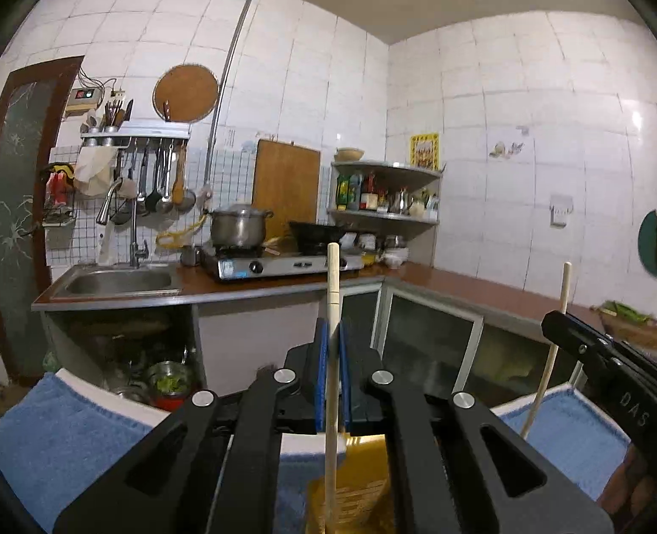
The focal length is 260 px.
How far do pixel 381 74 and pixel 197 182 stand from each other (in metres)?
1.75

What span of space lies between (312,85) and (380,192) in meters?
0.88

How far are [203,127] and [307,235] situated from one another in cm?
80.2

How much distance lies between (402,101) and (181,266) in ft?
6.43

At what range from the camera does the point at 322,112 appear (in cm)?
153.9

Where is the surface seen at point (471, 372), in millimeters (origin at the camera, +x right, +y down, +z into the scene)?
(615, 459, 946)

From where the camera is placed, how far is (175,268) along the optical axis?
104.6cm

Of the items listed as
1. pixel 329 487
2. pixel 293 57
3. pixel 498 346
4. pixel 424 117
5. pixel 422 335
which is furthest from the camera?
pixel 424 117

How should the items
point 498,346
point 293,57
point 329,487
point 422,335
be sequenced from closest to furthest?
point 329,487 → point 498,346 → point 422,335 → point 293,57

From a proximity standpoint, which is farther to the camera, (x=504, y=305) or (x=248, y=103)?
(x=248, y=103)

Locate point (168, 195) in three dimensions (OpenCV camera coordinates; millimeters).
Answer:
(-744, -330, 1025)

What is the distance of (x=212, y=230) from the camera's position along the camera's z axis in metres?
1.01

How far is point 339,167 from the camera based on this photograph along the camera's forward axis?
1.66 m

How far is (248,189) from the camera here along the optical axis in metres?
1.37

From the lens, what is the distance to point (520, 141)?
1107 mm

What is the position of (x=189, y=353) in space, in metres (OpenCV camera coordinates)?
(-0.645, 0.404, 1.046)

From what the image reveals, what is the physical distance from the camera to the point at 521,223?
1189 mm

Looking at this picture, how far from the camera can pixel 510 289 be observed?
1193 mm

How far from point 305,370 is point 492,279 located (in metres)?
1.62

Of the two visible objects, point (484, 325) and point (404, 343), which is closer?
point (484, 325)

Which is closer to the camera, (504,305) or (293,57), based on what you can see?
(504,305)

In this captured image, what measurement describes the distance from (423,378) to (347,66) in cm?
213.4

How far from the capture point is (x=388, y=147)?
1.93 m
